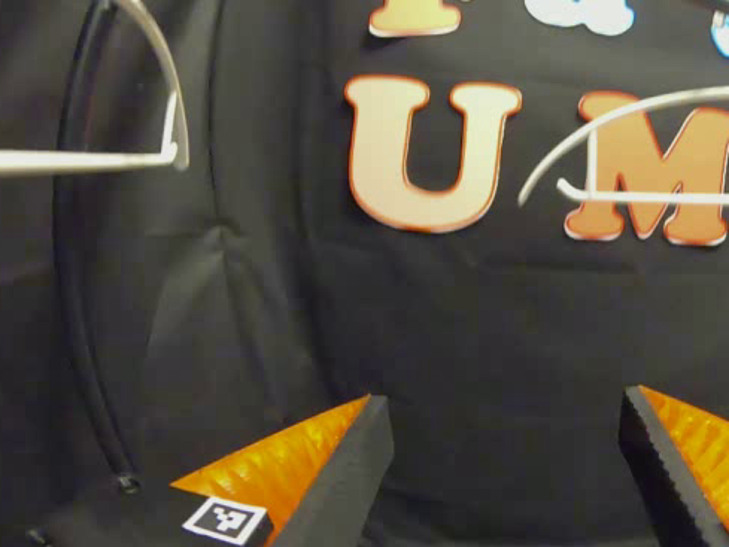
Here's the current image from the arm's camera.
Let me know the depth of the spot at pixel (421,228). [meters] Roughly 0.895 meters.
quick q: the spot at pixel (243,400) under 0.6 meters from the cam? No.
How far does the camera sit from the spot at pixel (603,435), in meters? Roughly 0.900 meters.
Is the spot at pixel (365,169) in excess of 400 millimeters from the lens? Yes.
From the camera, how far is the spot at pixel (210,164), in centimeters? Roughly 87.8 centimeters.
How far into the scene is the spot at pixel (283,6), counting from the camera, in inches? Roughly 32.8 inches.
